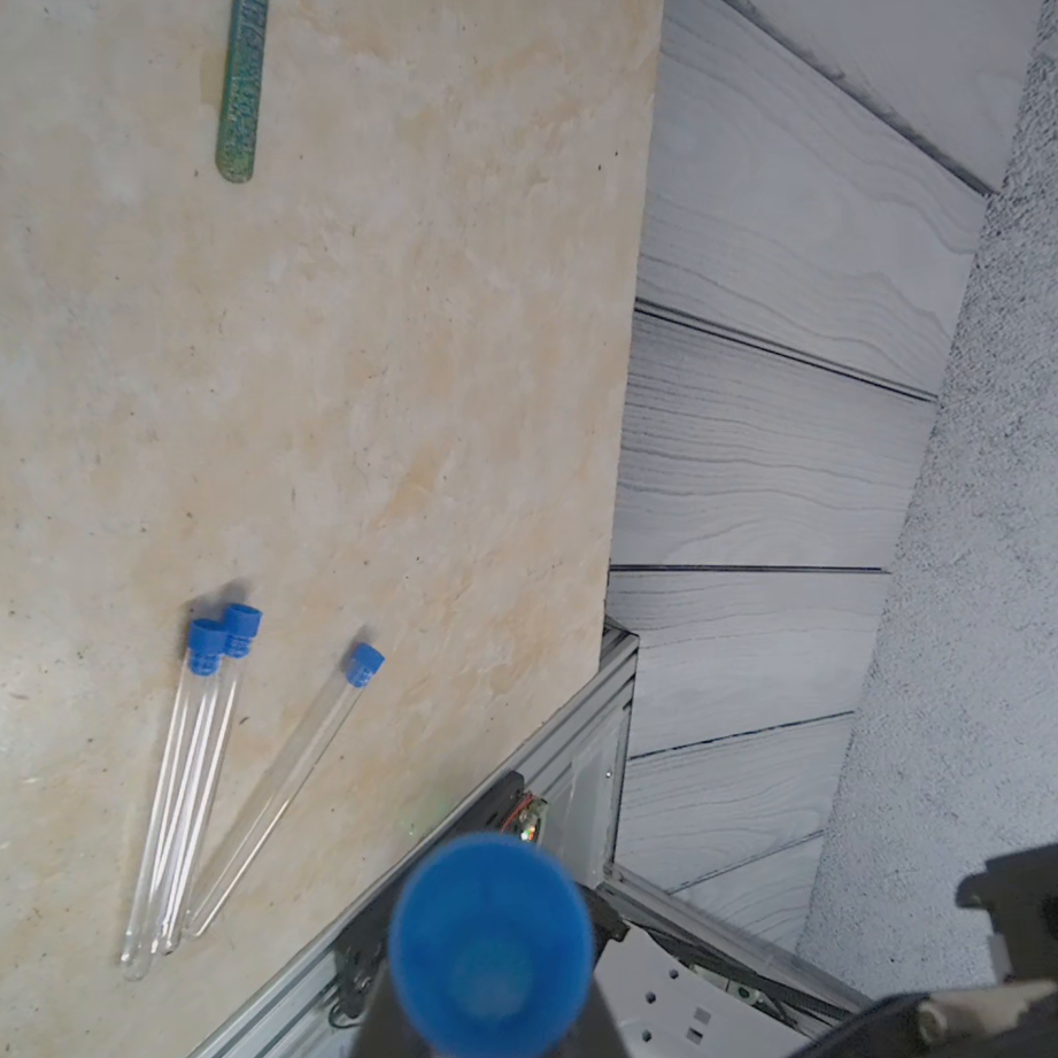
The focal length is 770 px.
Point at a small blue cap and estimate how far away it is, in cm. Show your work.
Location: (456, 958)
Edge pixels: (395, 914), (588, 987)
Size in the image = sqrt((588 - 395)**2 + (987 - 914)**2) = 206 px
Physical size ~ 1.8 cm
Distance from the camera = focal length * physical size / size in the image = 770 * 1.8 / 206 = 6.7 cm
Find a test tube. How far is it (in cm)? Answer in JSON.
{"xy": [295, 762], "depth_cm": 41.1}
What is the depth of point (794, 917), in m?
0.783
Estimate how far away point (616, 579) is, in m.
0.768
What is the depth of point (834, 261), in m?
0.564
